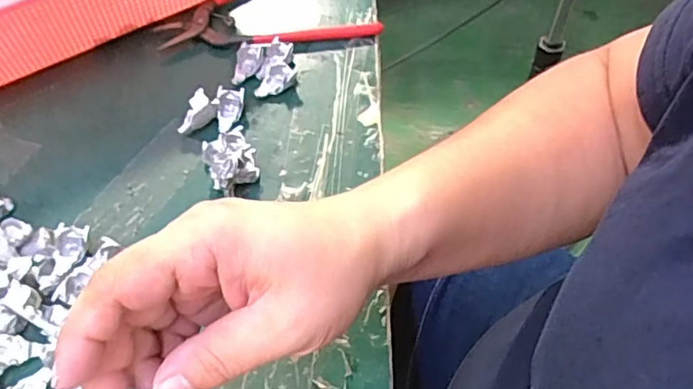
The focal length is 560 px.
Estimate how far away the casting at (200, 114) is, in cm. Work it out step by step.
Endpoints: (202, 88), (185, 135)
Real size ≈ 3.4 cm
Size in the image = √((202 - 185)² + (135 - 88)²) = 50 px
Distance from the camera = focal length × real size / size in the image = 560 × 3.4 / 50 = 38.1 cm
